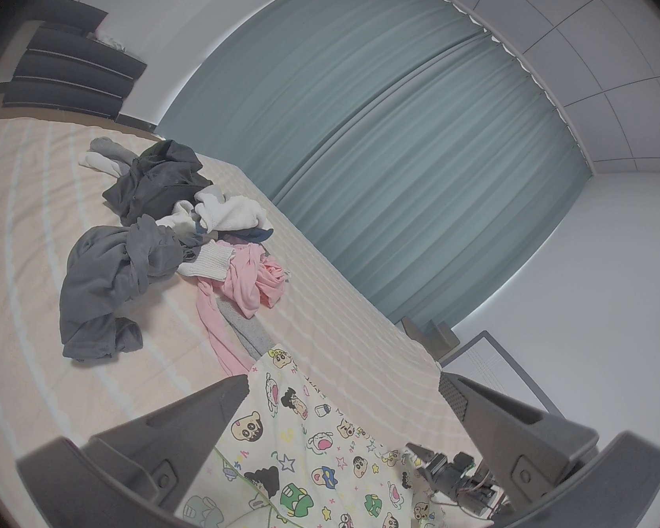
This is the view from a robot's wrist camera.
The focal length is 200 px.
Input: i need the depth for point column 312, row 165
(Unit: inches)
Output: 53.9
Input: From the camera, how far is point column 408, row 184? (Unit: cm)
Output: 130.9
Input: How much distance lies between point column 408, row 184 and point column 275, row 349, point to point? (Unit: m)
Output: 1.348
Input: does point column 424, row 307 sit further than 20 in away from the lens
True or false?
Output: True.
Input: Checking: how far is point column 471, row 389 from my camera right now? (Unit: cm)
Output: 5.8
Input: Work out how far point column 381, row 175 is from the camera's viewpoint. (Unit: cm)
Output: 132.3
